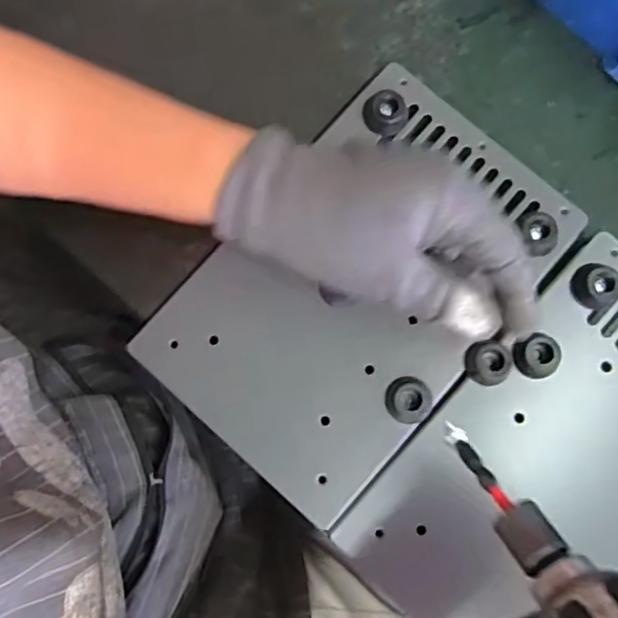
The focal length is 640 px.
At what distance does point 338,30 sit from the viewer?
0.40 meters

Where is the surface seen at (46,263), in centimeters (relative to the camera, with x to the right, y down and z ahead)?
(-20.1, -3.4, 49.1)

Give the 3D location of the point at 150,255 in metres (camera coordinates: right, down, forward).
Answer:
(-0.094, -0.032, 0.381)

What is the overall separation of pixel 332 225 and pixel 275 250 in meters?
0.03

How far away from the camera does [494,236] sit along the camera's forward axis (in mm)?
274

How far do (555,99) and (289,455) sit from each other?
26.4 centimetres

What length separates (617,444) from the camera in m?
0.34

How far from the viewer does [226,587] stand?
1.562ft

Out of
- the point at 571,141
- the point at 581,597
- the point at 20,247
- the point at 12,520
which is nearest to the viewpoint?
the point at 581,597

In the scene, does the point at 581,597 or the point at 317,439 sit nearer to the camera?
the point at 581,597

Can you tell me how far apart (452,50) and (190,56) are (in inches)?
6.46

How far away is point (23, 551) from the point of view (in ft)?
0.81

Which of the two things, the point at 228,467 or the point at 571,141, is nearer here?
the point at 571,141

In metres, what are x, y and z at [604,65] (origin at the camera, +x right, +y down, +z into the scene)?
(0.181, -0.149, 0.393)

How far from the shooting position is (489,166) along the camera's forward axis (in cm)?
37.2

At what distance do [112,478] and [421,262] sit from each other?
25.0 centimetres

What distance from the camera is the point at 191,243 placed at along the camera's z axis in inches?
15.01

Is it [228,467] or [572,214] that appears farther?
[228,467]

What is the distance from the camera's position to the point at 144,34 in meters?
0.41

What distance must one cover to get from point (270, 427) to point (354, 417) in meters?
0.05

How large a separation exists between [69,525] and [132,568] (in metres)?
0.14

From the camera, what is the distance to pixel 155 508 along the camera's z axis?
0.42 metres

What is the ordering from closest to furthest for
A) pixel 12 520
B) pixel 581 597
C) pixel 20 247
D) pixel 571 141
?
pixel 581 597, pixel 12 520, pixel 571 141, pixel 20 247
